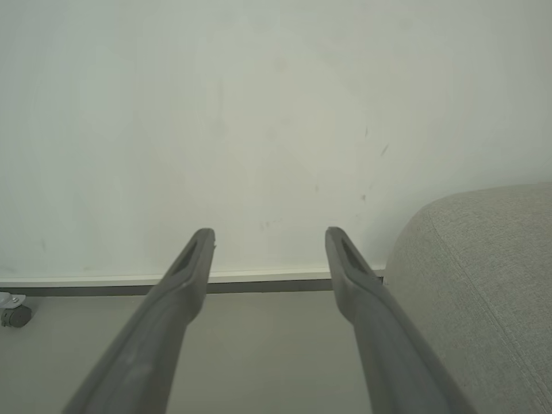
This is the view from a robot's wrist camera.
the point at (306, 265) z distance from camera:
25 in
estimated 3D distance, the point at (306, 265) to the point at (234, 64):
16 in
distance camera to the point at (200, 160):
20 in
the point at (234, 64) depth from viewpoint:
17 in
Euclidean the point at (510, 367)–the point at (148, 123):
22 in
depth of the point at (510, 367):
8 in
